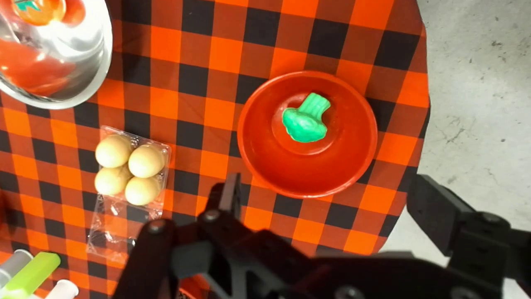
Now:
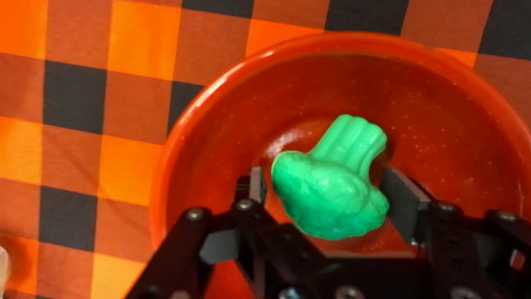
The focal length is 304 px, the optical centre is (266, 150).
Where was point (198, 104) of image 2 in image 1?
[256, 93]
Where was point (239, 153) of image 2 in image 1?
[269, 107]
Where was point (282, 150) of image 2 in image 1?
[287, 106]
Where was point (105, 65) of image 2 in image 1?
[207, 66]
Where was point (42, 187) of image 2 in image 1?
[178, 120]
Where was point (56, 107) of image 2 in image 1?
[184, 84]
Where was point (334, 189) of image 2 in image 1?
[305, 124]
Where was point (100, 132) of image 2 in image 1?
[205, 96]
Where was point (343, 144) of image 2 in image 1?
[311, 105]
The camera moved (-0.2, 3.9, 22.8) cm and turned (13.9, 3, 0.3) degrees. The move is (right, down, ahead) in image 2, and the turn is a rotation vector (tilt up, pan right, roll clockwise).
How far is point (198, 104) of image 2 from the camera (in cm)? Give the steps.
In image 1: (256, 93)
Lens distortion: small
Without the rotation = (256, 93) rotated by (-13.9, -3, -0.3) degrees = (240, 167)
Shift in y = 167 - 104 = 63 px
Pixels from centre = 167 - 150 = 17 px
Depth = (focal length * move down - pixels from centre * move ahead) / shift = (304 * 3.9 - 17 * 22.8) / 63 = (1185.6 - 387.6) / 63 = 798 / 63 = 12.7 cm
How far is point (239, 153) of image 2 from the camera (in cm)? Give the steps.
In image 1: (269, 107)
Lens distortion: small
Without the rotation = (269, 107) rotated by (-13.9, -3, -0.3) degrees = (253, 181)
Shift in y = 181 - 153 = 28 px
Pixels from centre = 181 - 150 = 31 px
Depth = (focal length * move down - pixels from centre * move ahead) / shift = (304 * 3.9 - 31 * 22.8) / 28 = (1185.6 - 706.8) / 28 = 478.8 / 28 = 17.1 cm
